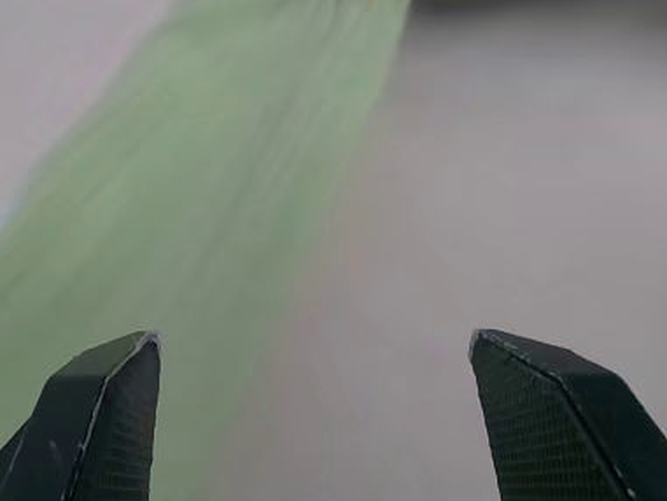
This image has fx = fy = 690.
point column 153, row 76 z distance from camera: 11 inches
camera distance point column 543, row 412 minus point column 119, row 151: -6 inches
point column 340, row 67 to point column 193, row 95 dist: 2 inches
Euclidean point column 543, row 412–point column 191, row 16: 11 inches
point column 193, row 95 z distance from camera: 10 inches
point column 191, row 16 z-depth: 12 inches
